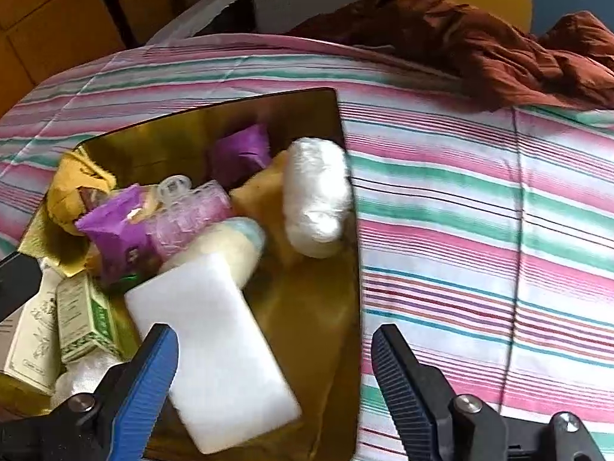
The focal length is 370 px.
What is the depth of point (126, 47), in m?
1.121
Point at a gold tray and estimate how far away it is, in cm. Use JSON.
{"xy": [306, 308], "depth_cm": 23.5}
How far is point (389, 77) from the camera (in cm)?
37.5
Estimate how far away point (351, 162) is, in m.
0.306
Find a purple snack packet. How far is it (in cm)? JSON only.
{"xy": [240, 153], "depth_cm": 29.8}
